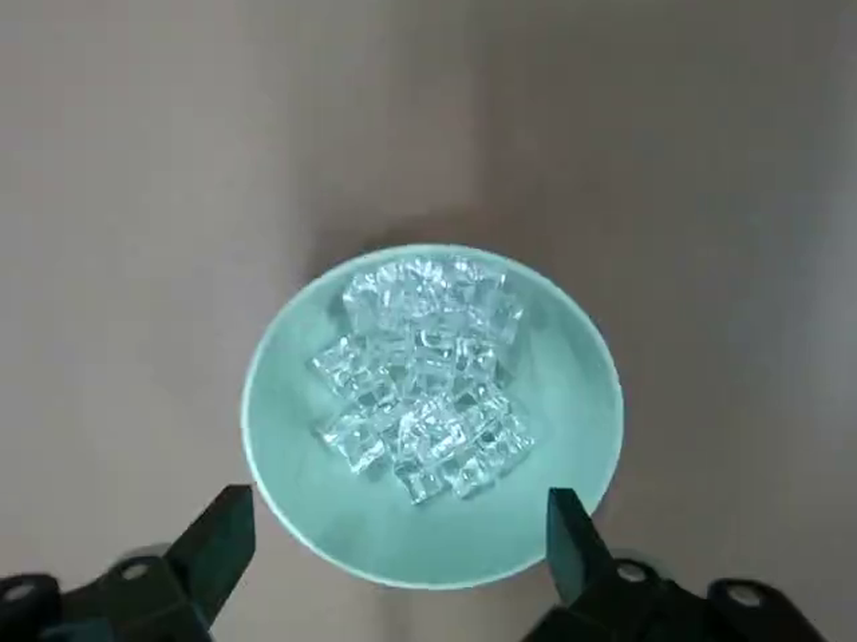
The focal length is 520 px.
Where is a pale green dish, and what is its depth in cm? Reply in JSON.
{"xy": [589, 430], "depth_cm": 19.5}
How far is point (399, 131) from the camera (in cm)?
20.7
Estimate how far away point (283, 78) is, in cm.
20.1
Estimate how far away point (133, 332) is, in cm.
22.7
